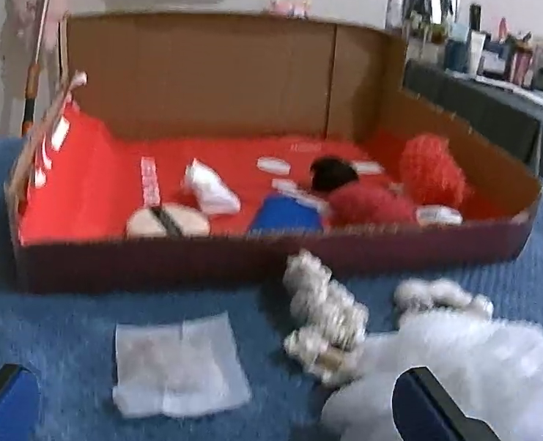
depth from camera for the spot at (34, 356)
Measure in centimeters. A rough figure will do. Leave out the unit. 19
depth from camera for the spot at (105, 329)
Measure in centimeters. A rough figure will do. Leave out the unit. 21
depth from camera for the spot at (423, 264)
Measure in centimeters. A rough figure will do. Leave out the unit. 30
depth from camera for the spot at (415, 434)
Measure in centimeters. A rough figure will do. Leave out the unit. 9
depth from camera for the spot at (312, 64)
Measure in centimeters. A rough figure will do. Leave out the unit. 47
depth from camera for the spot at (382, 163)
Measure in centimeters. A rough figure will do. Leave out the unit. 48
